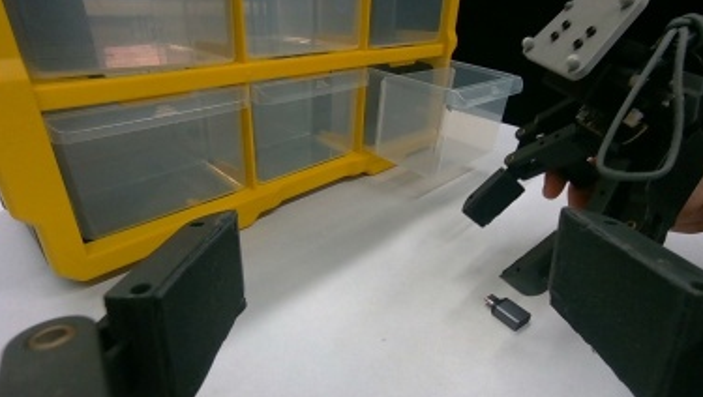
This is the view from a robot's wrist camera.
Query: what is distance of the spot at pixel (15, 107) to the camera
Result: Approx. 7.6 inches.
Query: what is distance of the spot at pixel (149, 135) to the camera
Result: Approx. 10.1 inches.
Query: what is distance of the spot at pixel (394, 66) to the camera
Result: Approx. 15.3 inches.
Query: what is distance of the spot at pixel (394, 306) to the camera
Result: Approx. 9.8 inches.
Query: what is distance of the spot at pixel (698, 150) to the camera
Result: Approx. 7.1 inches.
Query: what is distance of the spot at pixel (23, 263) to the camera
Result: Approx. 10.4 inches.
